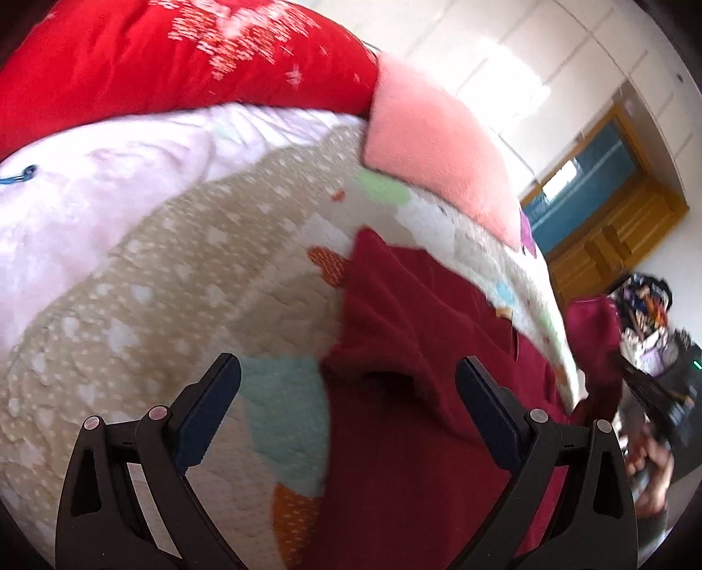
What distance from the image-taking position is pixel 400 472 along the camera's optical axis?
135mm

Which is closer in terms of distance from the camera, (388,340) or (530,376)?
(388,340)

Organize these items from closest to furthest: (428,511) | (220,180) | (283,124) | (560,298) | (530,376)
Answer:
(428,511), (220,180), (530,376), (283,124), (560,298)

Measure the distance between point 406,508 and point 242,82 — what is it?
1.436 ft

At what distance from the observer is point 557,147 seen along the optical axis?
1.356 meters

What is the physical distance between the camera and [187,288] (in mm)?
141

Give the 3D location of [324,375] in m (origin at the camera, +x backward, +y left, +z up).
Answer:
(-0.161, 0.014, -0.054)

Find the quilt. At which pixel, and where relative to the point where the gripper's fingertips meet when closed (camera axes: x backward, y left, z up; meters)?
[185, 307], offset (-0.005, 0.092, 0.024)

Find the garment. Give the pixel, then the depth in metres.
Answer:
[407,395], 0.163 metres

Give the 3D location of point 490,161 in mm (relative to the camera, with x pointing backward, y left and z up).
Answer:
(-400, -259, 228)

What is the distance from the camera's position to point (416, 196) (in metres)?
0.385

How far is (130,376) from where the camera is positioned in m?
0.098

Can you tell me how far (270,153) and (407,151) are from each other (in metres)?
0.201

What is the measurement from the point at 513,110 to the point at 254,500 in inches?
84.59

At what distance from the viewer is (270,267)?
0.187 metres

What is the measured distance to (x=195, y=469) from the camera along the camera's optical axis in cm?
9.2

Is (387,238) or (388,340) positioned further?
(387,238)

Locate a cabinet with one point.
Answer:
(614, 235)

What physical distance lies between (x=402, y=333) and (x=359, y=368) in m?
0.032

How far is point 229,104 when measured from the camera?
0.277 metres
